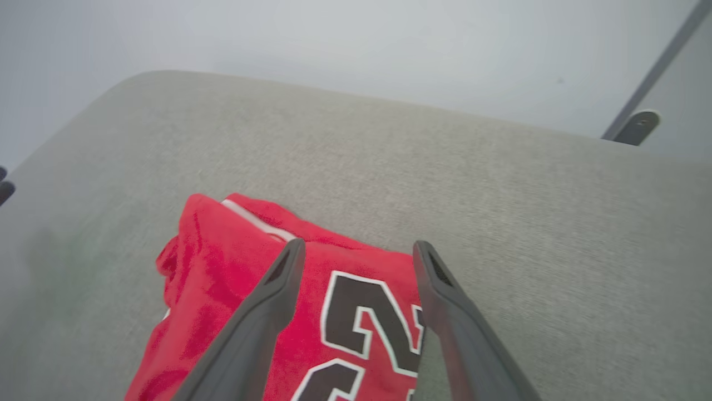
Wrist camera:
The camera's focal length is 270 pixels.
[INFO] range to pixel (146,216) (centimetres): 29.1
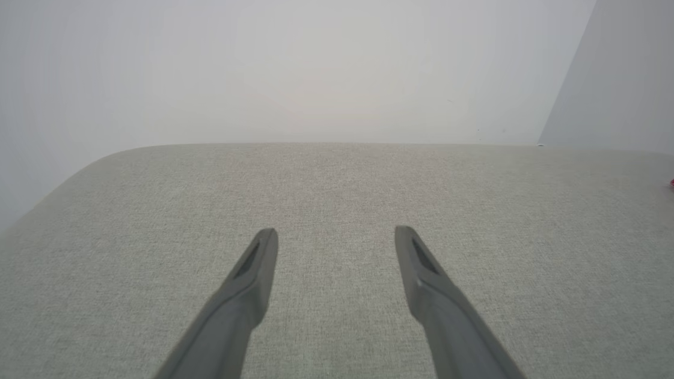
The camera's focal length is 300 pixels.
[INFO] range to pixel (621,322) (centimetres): 21.9
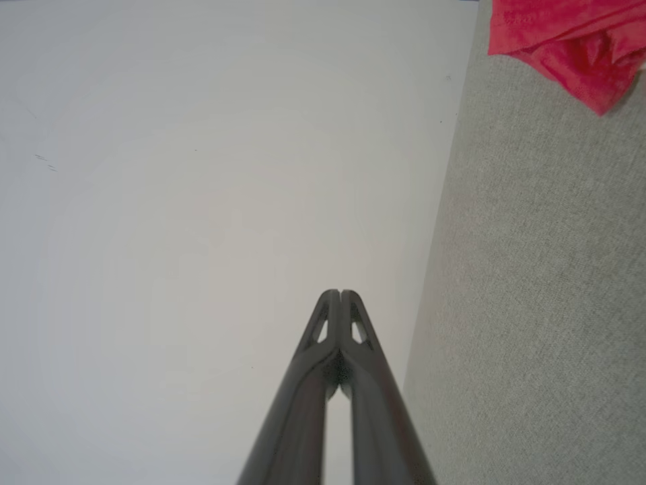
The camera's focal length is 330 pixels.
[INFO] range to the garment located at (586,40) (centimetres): 13.1
